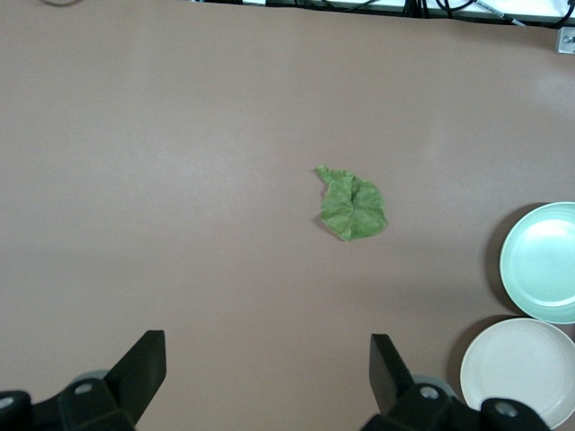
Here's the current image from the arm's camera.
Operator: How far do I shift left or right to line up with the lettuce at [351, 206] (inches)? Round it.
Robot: Approximately 4 inches to the right.
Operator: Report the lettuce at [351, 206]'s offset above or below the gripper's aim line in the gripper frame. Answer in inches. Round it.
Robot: It's 2 inches up.
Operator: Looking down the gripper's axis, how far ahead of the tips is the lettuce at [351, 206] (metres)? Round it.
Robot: 0.42 metres more.
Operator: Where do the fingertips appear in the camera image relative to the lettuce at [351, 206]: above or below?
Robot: The fingertips appear below the lettuce at [351, 206] in the camera image.
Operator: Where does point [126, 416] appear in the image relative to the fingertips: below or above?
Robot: Point [126, 416] appears below the fingertips in the image.
